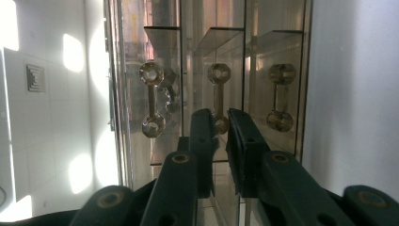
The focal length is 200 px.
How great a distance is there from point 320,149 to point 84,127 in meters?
3.294

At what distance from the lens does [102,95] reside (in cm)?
302.2

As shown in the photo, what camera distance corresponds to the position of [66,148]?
2.526 metres

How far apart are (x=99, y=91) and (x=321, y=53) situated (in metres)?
3.307

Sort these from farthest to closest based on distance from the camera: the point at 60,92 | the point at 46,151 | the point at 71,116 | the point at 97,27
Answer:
the point at 97,27 → the point at 71,116 → the point at 60,92 → the point at 46,151

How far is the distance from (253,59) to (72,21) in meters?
3.244

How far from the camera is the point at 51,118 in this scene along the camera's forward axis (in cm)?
225.7

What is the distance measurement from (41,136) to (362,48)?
2.680 metres

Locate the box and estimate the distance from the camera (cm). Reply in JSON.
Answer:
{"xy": [263, 56], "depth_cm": 9.4}

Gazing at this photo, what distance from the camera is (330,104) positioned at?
0.329 feet

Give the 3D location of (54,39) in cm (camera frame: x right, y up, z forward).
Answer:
(-165.4, 83.6, 231.5)

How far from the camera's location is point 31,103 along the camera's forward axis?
199.2 cm

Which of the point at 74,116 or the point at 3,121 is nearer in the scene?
the point at 3,121

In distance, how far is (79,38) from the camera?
2.764 m

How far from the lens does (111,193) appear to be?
60 mm

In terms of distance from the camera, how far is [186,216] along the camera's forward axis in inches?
1.94

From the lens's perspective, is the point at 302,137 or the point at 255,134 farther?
the point at 302,137

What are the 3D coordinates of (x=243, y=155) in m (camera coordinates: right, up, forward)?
(0.017, -0.016, 0.078)
